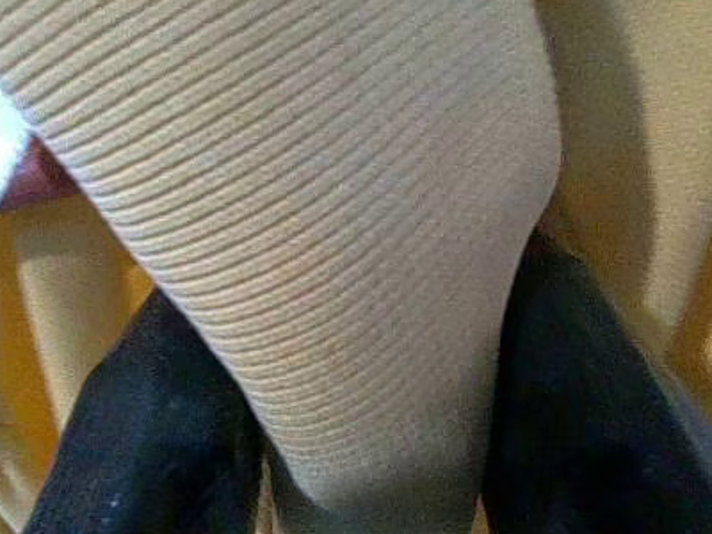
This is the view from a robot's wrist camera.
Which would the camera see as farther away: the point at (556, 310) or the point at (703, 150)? The point at (703, 150).
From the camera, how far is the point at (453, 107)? 6.1 cm.
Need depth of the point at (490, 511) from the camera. 7.1 cm.
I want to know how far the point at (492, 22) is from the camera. 6.0 cm.
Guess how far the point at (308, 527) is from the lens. 7.9 cm.
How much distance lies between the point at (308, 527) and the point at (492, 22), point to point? 5.4 cm.
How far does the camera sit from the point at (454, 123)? 6.2 cm.
